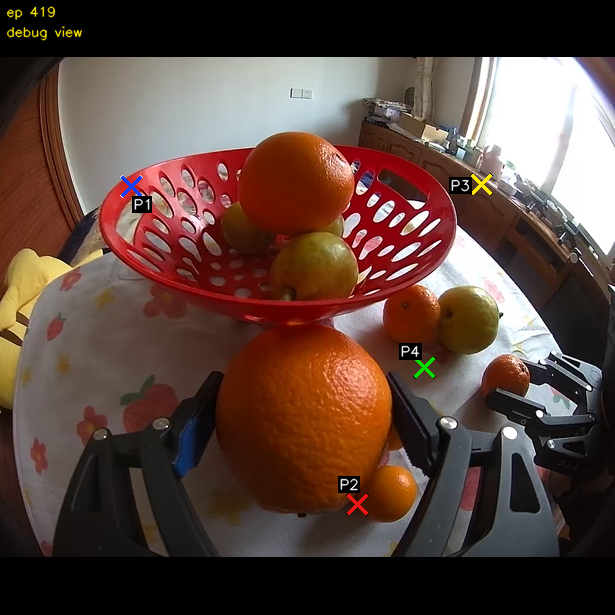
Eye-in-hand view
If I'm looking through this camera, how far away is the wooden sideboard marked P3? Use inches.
34.1 inches
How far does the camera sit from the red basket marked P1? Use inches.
4.7 inches
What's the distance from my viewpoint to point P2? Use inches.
3.7 inches
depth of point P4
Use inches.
6.5 inches
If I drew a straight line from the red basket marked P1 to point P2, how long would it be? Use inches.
10.0 inches
